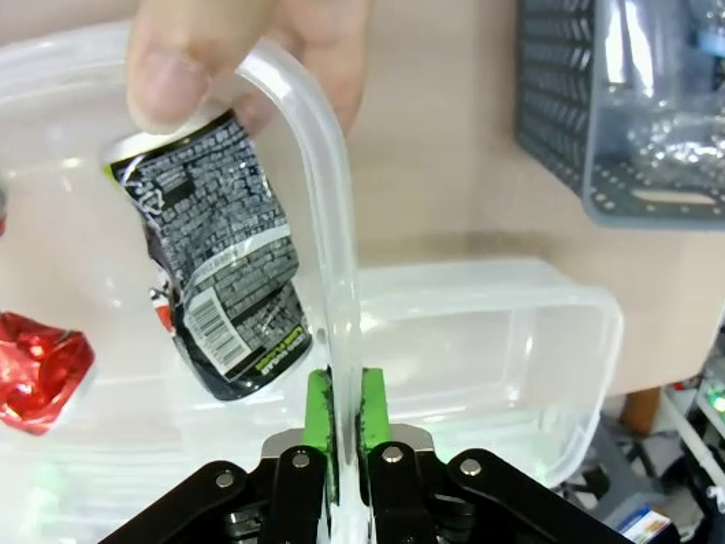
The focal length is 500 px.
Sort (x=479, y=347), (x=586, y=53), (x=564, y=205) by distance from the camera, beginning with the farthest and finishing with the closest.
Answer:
1. (x=479, y=347)
2. (x=564, y=205)
3. (x=586, y=53)

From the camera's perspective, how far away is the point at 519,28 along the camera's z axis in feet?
1.035

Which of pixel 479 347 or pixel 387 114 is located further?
pixel 479 347

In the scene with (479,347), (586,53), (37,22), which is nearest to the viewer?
(586,53)

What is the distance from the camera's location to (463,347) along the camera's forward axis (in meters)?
0.436

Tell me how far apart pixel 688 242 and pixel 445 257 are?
0.845 ft

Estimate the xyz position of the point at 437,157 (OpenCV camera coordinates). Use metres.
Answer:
(0.055, -0.084, 0.355)

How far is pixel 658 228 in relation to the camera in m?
0.263

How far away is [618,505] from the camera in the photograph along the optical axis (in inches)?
56.73

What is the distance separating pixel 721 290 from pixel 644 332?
11.3 centimetres

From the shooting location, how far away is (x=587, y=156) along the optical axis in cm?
24.6

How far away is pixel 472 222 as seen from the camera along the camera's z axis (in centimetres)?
38.2

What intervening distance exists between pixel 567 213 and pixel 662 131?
10.9cm

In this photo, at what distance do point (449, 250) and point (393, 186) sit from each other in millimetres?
72

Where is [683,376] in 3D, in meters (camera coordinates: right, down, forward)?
(0.388, 0.121, 0.501)

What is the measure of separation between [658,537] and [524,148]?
2.242 metres

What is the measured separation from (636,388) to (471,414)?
207mm

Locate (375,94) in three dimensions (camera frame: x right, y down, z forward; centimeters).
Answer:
(1.0, -12.3, 32.9)

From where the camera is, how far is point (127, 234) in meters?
0.303

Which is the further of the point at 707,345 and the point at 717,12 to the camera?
the point at 707,345

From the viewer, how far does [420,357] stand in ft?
1.430

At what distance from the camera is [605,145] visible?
0.360 meters

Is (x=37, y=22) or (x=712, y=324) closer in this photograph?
(x=37, y=22)
